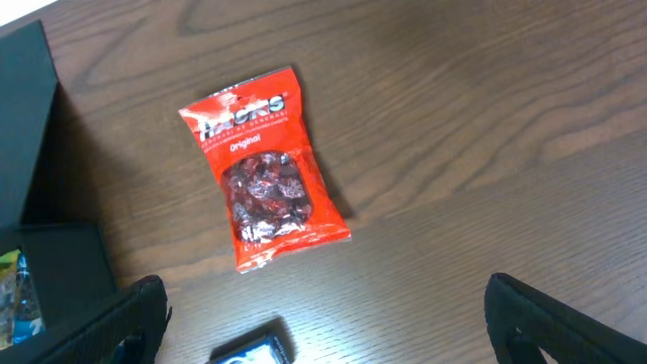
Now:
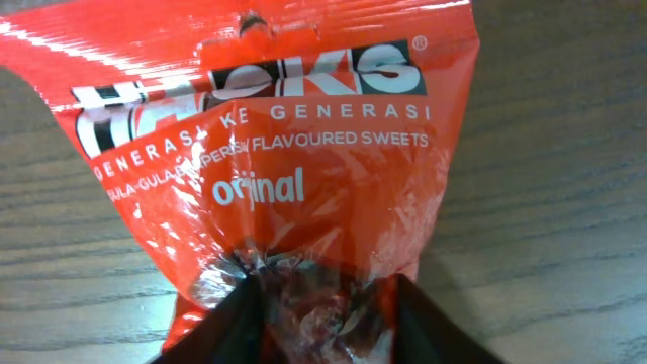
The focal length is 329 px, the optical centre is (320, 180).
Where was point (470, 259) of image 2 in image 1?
[330, 158]
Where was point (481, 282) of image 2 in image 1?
[337, 165]
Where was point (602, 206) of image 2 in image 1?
[368, 128]
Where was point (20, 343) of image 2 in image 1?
[178, 237]
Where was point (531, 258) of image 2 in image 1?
[351, 152]
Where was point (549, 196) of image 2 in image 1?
[350, 129]
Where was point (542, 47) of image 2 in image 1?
[331, 84]
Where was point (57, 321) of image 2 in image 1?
[190, 224]
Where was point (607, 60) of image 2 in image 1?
[352, 83]
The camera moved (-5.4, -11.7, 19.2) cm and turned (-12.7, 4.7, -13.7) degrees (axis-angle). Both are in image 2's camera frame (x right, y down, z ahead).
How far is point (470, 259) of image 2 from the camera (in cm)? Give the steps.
Same point in image 1: (330, 158)
Lens distortion: small
With the camera's turn undone = (330, 158) rotated by (12.7, -4.7, 13.7) degrees = (317, 83)
Shift in y = 83 - 259 = -176 px
Pixels from centre = 83 - 180 = -97 px
Depth = (focal length * move down - pixels from centre * move ahead) / shift = (329 * (-11.7) - (-97) * 19.2) / (-176) = (-3849.3 - (-1862.4)) / (-176) = -1986.9 / (-176) = 11.3 cm
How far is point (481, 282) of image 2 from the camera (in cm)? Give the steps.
Same point in image 1: (337, 165)
Lens distortion: small
With the camera's turn undone = (337, 165) rotated by (12.7, -4.7, 13.7) degrees = (322, 92)
Shift in y = 92 - 282 = -190 px
Pixels from centre = 92 - 180 = -88 px
Depth = (focal length * move down - pixels from centre * move ahead) / shift = (329 * (-11.7) - (-88) * 19.2) / (-190) = (-3849.3 - (-1689.6)) / (-190) = -2159.7 / (-190) = 11.4 cm
